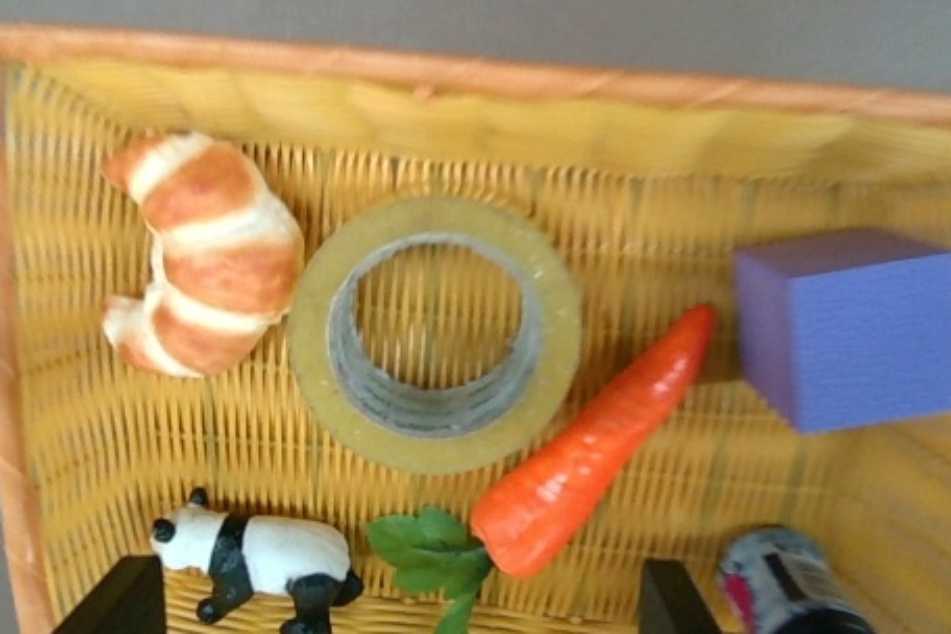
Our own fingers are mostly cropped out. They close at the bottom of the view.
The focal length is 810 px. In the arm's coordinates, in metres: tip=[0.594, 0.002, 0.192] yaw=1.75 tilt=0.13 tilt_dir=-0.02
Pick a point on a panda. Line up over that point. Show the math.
Panda: at (259, 553)
Going straight down, the gripper lands at: (441, 343)
Offset right in the image ≈ -0.081 m
Offset up in the image ≈ -0.086 m
Image right, in the arm's axes = (cos(yaw), sin(yaw)) = (cos(1.75), sin(1.75)) = (-0.178, 0.984)
Image up, in the arm's axes = (-sin(yaw), cos(yaw)) = (-0.984, -0.178)
Move = offset right × image right + offset up × image up = -0.081 × (-0.178, 0.984) + (-0.086) × (-0.984, -0.178) = (0.099, -0.064) m
New position = tip + move = (0.594, 0.002) + (0.099, -0.064) = (0.693, -0.062) m
Length of the move = √(0.099² + (-0.064)²) = 0.118 m
Lined up before the move (within 0.02 m)? 0.118 ≥ 0.02, so no
